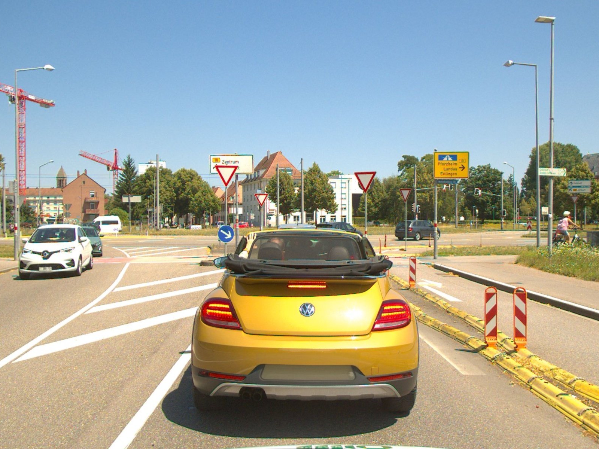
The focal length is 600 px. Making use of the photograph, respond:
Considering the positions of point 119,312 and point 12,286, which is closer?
point 119,312

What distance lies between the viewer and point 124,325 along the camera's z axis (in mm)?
9197

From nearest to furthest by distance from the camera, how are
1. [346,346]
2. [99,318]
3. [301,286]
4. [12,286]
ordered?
[346,346], [301,286], [99,318], [12,286]

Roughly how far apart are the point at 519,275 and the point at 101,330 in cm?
1147

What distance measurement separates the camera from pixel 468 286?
15.0 m

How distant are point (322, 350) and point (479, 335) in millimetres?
4023

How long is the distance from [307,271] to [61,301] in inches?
364

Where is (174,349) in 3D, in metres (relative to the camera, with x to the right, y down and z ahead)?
(-1.51, 1.44, 7.34)

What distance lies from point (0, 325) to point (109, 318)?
161cm

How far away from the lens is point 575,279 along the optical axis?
14889 mm

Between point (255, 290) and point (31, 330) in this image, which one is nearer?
point (255, 290)

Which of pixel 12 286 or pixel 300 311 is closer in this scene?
pixel 300 311

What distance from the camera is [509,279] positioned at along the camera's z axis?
15.4 metres

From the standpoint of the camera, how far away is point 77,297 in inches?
524

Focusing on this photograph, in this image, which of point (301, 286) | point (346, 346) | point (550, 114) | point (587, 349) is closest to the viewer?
point (346, 346)

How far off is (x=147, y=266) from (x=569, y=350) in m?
17.2

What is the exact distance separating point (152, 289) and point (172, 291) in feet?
2.15

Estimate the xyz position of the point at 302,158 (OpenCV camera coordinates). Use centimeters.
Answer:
(41, -795, 7639)

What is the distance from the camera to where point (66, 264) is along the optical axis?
18584 mm

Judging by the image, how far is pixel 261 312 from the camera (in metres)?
4.39

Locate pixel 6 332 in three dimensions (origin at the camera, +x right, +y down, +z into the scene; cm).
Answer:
(-431, 151, 902)

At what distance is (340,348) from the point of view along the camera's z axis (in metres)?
4.16

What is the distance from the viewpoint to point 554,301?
464 inches
